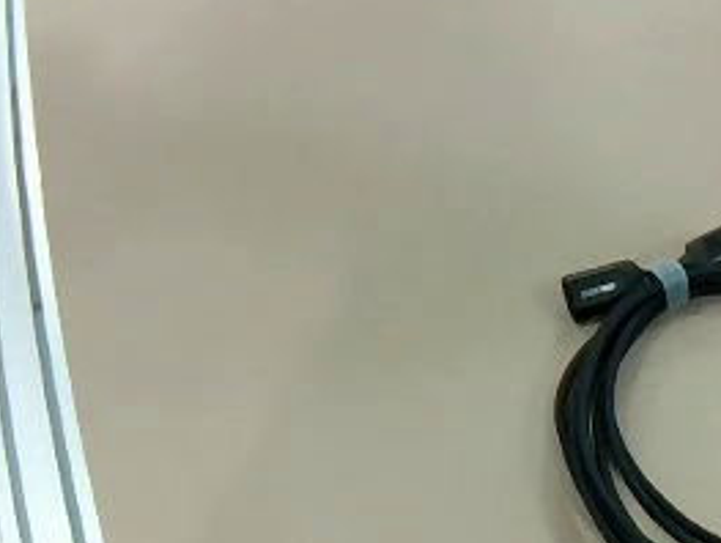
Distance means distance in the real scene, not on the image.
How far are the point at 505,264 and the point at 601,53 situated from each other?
139mm

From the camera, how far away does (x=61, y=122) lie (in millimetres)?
480

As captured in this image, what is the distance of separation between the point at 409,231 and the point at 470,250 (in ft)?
0.089

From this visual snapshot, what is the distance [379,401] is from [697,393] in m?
0.123

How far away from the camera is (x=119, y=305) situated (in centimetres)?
41.4

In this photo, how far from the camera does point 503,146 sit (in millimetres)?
447

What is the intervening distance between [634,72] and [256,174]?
7.36 inches

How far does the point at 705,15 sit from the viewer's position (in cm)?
49.2

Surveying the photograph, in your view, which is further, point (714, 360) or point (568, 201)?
point (568, 201)

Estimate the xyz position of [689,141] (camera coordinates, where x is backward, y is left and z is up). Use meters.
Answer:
(-0.442, -0.149, 0.063)

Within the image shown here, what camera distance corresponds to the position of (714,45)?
478mm

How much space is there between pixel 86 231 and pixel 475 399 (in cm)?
19.1

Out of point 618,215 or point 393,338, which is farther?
point 618,215

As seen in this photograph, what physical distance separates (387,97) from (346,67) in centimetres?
3.0

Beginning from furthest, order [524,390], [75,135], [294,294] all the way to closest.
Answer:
[75,135]
[294,294]
[524,390]

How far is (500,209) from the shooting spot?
0.426 meters

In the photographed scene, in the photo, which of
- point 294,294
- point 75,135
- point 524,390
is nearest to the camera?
point 524,390

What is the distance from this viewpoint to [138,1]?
529mm

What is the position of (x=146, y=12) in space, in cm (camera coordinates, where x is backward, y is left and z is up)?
(-52.2, 11.7, 14.0)

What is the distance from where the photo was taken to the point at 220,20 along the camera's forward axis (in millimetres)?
512

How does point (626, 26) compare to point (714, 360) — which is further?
point (626, 26)

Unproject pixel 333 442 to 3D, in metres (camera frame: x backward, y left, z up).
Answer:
(-0.370, 0.011, -0.063)

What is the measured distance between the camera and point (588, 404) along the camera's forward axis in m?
0.353
